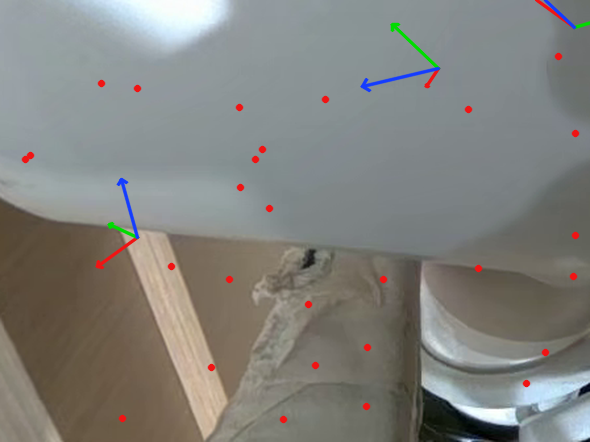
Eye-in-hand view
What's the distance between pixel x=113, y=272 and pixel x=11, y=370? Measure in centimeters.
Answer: Roughly 5.4 cm
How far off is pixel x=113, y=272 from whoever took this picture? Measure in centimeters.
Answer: Roughly 33.8 cm
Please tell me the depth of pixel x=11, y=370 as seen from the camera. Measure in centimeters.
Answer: Roughly 29.8 cm
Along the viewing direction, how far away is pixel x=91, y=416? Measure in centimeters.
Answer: Roughly 32.6 cm
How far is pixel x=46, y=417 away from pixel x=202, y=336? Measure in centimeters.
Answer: Roughly 7.2 cm
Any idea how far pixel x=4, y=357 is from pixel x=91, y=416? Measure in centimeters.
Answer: Roughly 4.4 cm
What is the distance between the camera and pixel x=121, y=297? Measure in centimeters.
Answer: Roughly 34.2 cm
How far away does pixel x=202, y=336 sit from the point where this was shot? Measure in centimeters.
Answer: Roughly 36.3 cm
